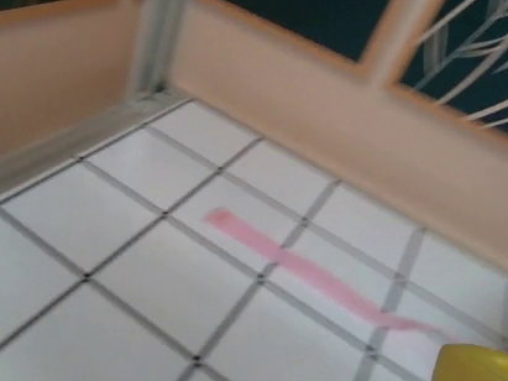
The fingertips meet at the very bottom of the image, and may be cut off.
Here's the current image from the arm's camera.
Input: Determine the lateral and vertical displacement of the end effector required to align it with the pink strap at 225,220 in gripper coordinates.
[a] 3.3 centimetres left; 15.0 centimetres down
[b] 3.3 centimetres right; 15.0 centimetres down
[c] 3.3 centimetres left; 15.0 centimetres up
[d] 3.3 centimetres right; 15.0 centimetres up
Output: b
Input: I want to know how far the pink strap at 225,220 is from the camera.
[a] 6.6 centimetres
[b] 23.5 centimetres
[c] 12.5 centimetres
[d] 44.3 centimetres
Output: d
